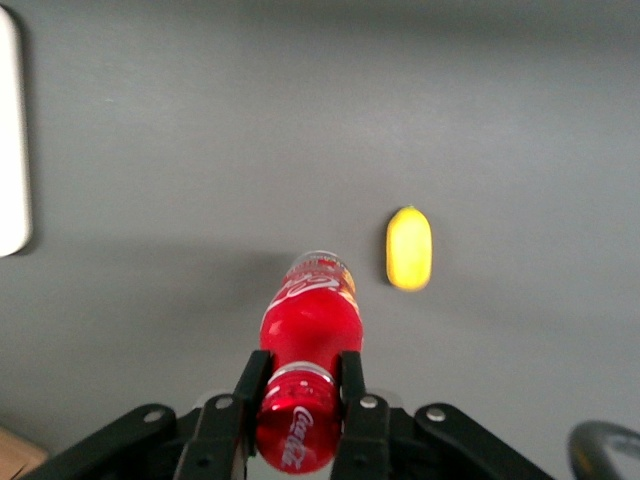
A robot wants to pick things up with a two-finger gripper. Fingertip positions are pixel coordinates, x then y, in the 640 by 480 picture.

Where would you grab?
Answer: [[375, 245], [434, 244]]

